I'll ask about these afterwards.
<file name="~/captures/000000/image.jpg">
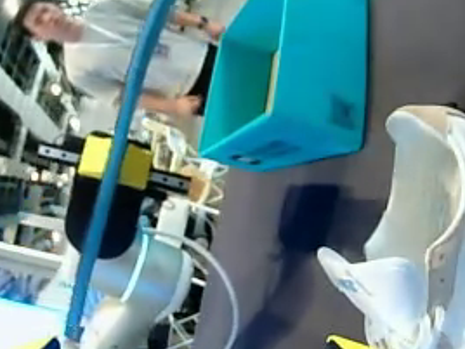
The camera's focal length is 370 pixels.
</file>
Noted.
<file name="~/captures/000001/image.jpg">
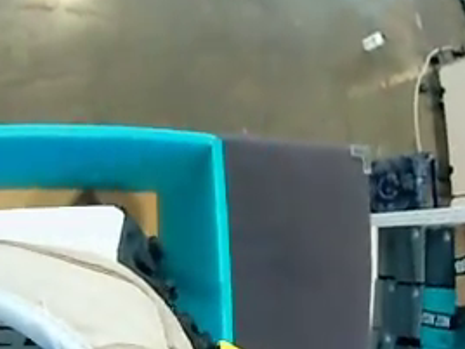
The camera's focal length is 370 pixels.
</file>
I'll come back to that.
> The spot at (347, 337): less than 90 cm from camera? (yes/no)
yes
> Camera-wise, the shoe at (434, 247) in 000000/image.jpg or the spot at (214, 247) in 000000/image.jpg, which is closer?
the shoe at (434, 247) in 000000/image.jpg
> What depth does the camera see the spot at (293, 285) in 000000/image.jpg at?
about 55.5 cm
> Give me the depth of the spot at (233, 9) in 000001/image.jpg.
about 145.4 cm
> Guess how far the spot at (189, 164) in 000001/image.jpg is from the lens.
about 27.1 cm
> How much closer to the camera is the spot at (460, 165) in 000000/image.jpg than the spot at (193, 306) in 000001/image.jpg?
6.0 cm
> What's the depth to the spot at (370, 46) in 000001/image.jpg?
about 181.0 cm
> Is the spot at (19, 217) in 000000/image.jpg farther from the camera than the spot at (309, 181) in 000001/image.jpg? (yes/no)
yes
